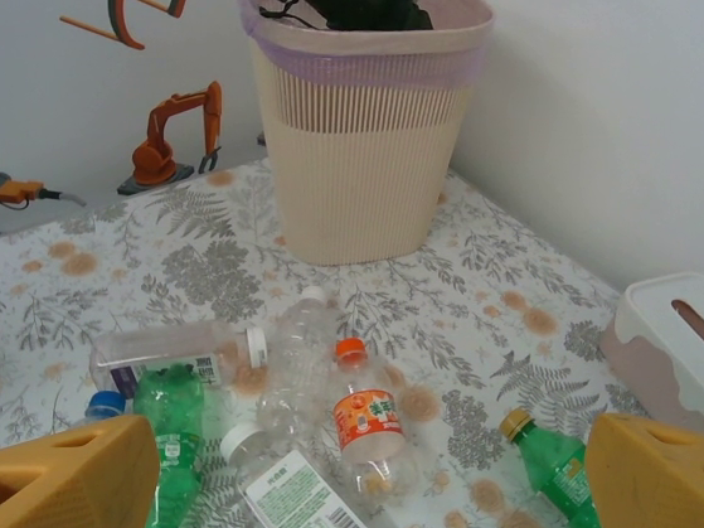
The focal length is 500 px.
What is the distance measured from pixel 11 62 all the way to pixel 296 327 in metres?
0.48

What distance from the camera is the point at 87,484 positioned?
0.07 meters

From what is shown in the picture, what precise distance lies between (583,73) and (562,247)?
0.831 feet

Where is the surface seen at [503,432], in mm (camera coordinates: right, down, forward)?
(140, 157, 456)

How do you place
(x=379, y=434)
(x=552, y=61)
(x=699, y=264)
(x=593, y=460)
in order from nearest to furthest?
(x=593, y=460) → (x=379, y=434) → (x=699, y=264) → (x=552, y=61)

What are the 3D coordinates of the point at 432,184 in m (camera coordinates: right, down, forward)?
(0.097, -0.095, 0.590)

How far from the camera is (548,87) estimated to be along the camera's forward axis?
67.1 cm

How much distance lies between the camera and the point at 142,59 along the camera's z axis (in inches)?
27.31

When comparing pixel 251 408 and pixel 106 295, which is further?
pixel 106 295

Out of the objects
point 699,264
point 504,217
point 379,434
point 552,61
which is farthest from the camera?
point 504,217

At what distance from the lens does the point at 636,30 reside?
21.71 inches

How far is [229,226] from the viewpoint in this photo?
0.69 metres

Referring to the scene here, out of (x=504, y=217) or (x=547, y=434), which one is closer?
(x=547, y=434)

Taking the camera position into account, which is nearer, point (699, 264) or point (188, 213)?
point (699, 264)

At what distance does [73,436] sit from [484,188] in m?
0.81

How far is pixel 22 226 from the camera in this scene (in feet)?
2.43

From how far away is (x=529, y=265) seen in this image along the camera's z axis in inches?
26.24

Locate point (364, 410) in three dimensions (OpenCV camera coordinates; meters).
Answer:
(0.011, 0.127, 0.434)

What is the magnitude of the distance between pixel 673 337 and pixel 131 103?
0.74 metres

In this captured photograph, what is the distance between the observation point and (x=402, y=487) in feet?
1.44

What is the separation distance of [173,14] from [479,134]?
1.603 ft

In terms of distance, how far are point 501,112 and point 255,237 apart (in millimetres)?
418

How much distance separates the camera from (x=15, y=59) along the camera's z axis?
0.61m
